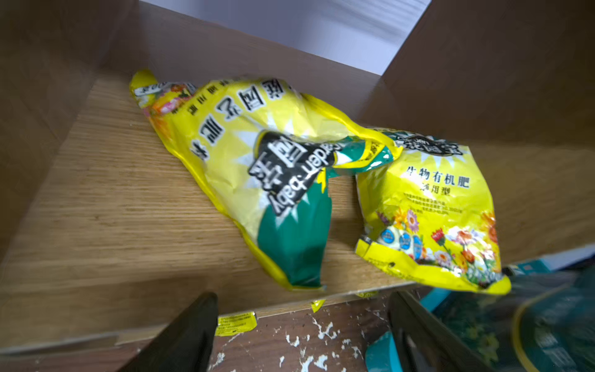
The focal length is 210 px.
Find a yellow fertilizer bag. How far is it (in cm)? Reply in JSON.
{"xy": [430, 238], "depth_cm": 13.3}
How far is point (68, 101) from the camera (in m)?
0.119
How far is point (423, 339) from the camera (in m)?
0.069
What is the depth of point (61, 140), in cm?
11.3
